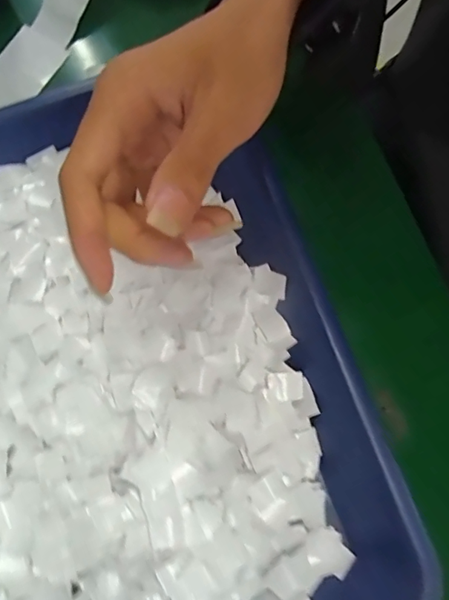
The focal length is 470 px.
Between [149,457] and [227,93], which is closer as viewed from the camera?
[227,93]

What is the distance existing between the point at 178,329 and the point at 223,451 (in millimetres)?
70

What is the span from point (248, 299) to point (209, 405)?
2.51 inches

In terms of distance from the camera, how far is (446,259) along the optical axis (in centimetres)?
32.1

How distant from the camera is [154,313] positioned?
0.272 m

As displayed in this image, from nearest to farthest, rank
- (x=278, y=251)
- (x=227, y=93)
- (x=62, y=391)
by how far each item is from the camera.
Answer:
(x=227, y=93) < (x=62, y=391) < (x=278, y=251)

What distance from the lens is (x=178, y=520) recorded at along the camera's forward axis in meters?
0.254

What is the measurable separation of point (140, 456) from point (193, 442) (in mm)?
30

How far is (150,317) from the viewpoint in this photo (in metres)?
0.271

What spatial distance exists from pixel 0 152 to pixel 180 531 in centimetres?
24.4

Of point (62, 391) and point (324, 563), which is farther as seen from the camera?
point (324, 563)

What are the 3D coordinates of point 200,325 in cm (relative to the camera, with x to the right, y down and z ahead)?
(-1.6, 1.4, 27.1)

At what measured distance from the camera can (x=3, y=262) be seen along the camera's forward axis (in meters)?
0.264

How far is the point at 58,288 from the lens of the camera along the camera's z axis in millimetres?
263

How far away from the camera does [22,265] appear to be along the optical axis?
0.265 m

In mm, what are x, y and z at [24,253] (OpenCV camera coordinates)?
(-123, -28, 268)

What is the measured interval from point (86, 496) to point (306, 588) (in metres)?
0.127

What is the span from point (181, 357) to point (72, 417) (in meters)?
0.068

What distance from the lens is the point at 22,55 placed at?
0.977 ft

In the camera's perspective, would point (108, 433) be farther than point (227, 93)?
Yes

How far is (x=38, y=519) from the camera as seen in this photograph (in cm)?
24.3

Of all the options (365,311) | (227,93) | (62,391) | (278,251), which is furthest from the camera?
(365,311)

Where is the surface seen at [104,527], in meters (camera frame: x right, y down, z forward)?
(-0.066, 0.121, 0.249)
